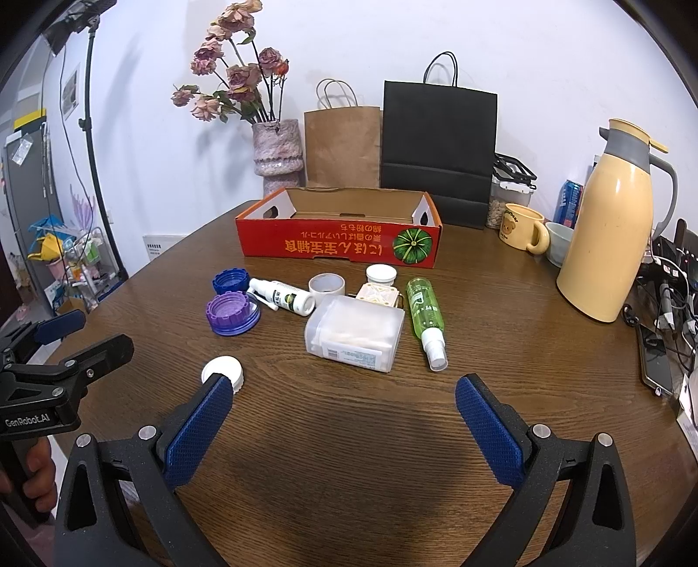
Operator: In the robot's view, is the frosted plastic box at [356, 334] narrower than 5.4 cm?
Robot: no
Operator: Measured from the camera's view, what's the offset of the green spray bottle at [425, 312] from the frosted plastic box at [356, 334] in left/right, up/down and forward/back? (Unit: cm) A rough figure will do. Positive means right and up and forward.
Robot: (7, 2, 4)
